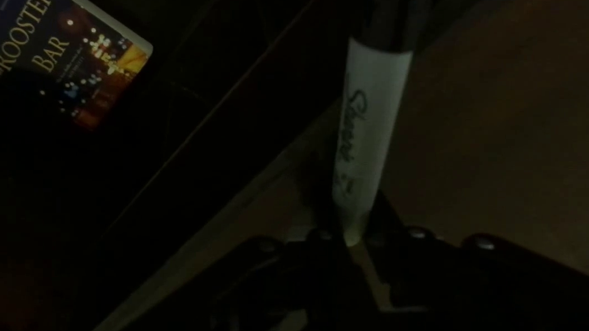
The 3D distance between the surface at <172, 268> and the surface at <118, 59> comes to 231 millimetres.
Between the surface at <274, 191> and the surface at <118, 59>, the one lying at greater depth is the surface at <118, 59>.
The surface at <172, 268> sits 187 millimetres from the camera.
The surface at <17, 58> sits 330 millimetres from the camera.
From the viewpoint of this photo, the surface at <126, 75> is 354 millimetres away.
